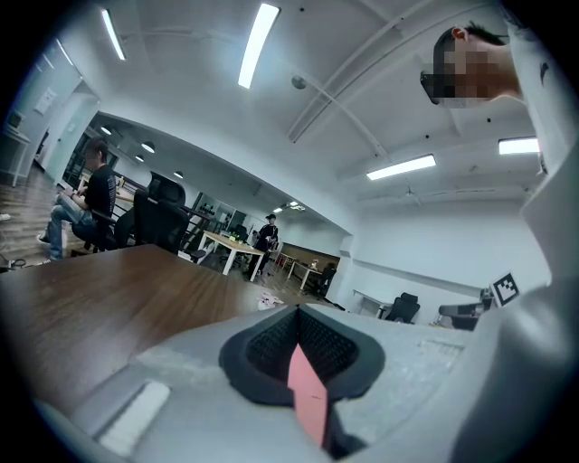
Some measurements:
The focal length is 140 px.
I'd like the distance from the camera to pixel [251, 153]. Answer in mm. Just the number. 2453
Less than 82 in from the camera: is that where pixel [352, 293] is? no
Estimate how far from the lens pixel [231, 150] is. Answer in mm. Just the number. 2281
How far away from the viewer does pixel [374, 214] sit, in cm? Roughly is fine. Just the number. 342
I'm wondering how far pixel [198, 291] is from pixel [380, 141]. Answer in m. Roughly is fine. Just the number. 3.11
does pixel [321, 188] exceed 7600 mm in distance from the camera no
